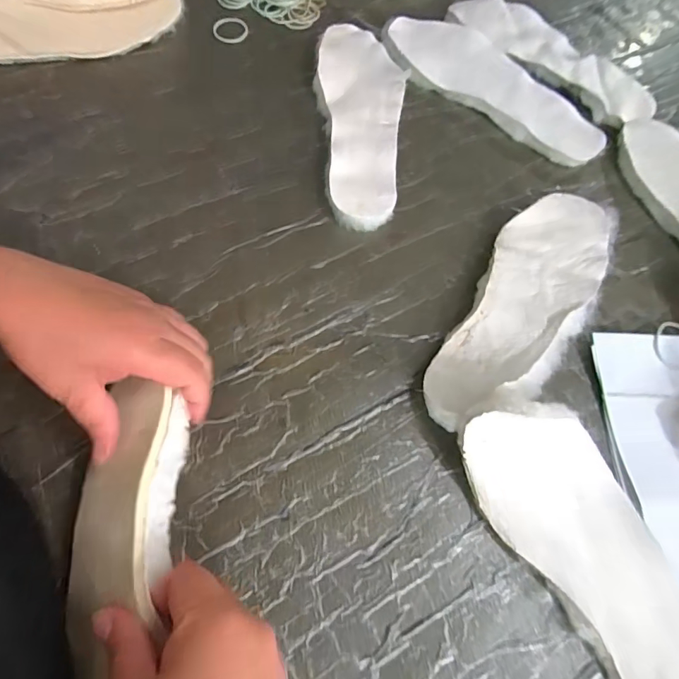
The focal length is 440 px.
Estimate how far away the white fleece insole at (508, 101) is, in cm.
50.8
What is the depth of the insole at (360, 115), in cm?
47.1
